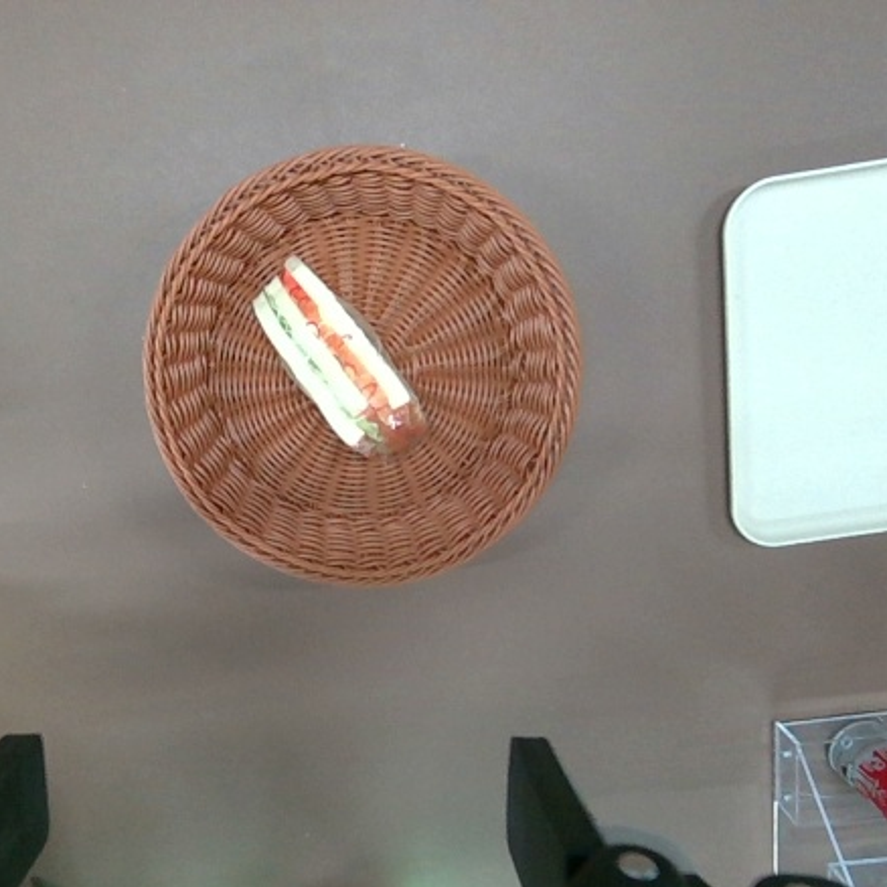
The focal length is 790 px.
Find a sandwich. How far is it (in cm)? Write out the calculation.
Location: (337, 355)
Edges: (300, 384), (370, 332)
Apparent size = √((370 - 300)² + (384 - 332)²) = 87 px
Physical size ≈ 5.3 cm
Distance = focal length · physical size / apparent size = 790 · 5.3 / 87 = 48.1 cm
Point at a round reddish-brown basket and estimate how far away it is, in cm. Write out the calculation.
Location: (217, 406)
Edges: (144, 365), (580, 365)
Apparent size = 580 - 144 = 436 px
Physical size ≈ 29.0 cm
Distance = focal length · physical size / apparent size = 790 · 29.0 / 436 = 52.5 cm
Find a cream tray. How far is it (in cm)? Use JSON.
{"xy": [863, 345], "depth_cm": 56.0}
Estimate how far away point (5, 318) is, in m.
0.579
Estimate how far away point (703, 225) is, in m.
0.544
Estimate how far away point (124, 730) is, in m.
0.665
